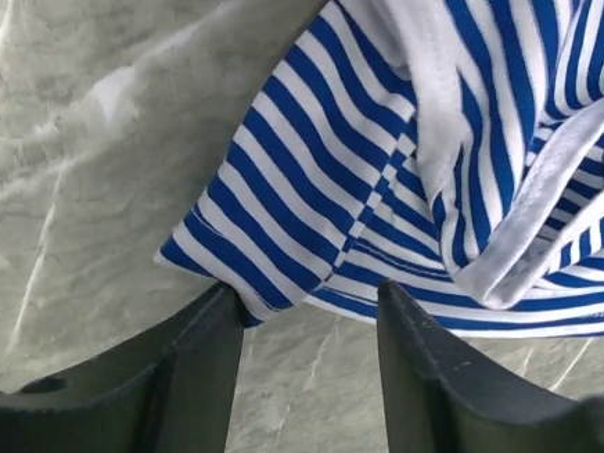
<question>Quick check: how far is the spot at pixel (593,384) from the spot at pixel (405,265), in cm? Number only.</question>
<answer>19</answer>
<question>Quick check: how far is the spot at pixel (345,166) from the spot at pixel (553,305), in cm? Number only.</question>
<answer>12</answer>
<question>Quick check: how far is the spot at pixel (330,352) from the spot at pixel (299,398), in cm? Number only.</question>
<answer>2</answer>
<question>Which has more distance from the camera: the spot at pixel (330,352) or the spot at pixel (345,166)?</question>
<answer>spot at pixel (330,352)</answer>
<question>Which would the camera see as farther away: the spot at pixel (299,398) or the spot at pixel (189,425)?</question>
<answer>spot at pixel (299,398)</answer>
<question>which is deeper the spot at pixel (593,384) or the spot at pixel (405,265)</question>
<answer>spot at pixel (593,384)</answer>
